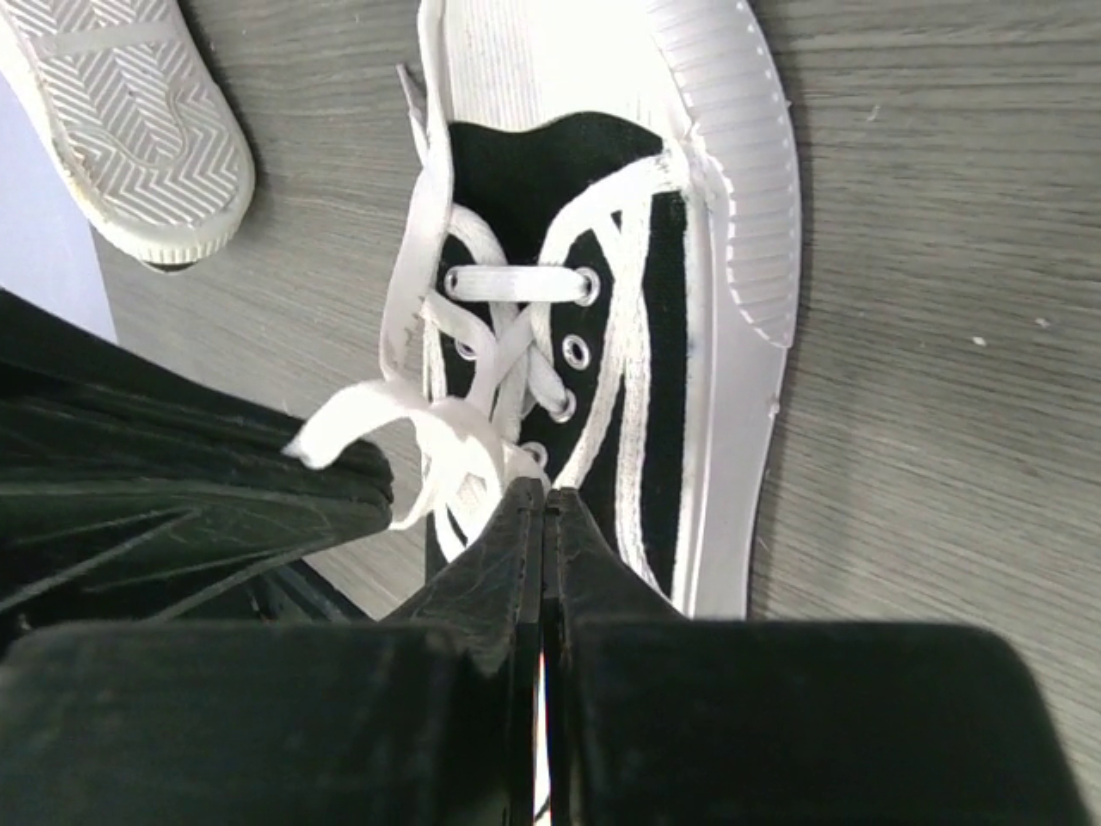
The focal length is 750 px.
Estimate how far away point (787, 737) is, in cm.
3.1
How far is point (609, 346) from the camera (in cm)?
16.3
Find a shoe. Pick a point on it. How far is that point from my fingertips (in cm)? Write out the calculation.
Where the fingertips would meet: at (544, 500), depth ≈ 14.9 cm
Shoe: at (97, 59), depth ≈ 32.1 cm
Ahead = object depth - fingertip depth = 32.1 - 14.9 = 17.2 cm
Right of the fingertips ≈ -19.9 cm
Down from the fingertips ≈ -17.2 cm
Straight-line distance = √(ahead² + right² + down²) = √(17.2² + (-19.9)² + (-17.2)²) = 31.4 cm
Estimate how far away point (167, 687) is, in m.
0.033
